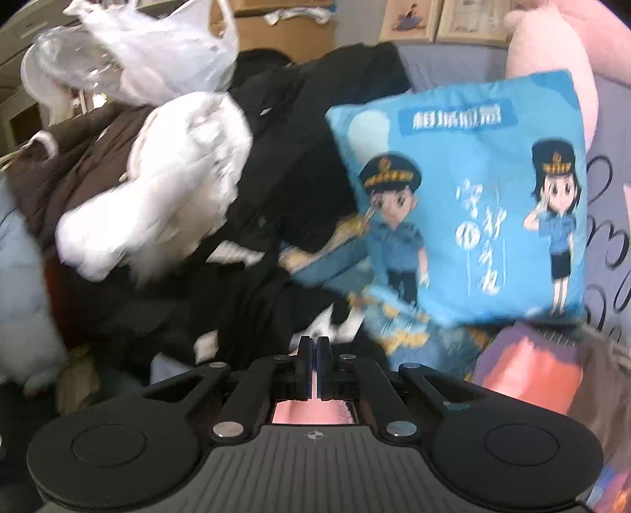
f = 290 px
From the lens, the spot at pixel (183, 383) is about 7.6 centimetres away.
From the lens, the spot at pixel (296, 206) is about 52.0 centimetres away.
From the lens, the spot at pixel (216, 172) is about 47.9 centimetres away.
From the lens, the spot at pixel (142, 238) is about 36.4 centimetres away.
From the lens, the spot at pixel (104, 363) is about 41.5 centimetres away.
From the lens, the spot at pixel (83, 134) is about 36.9 centimetres away.
